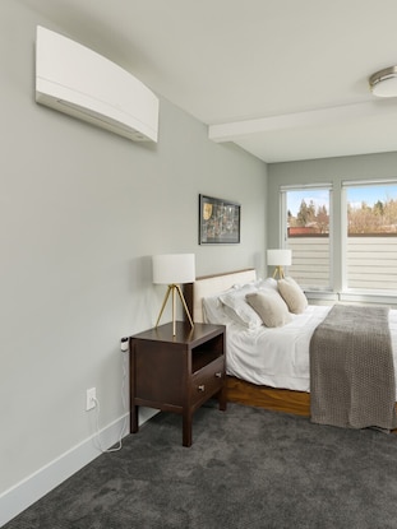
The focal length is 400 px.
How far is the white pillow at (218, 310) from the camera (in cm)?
347.5
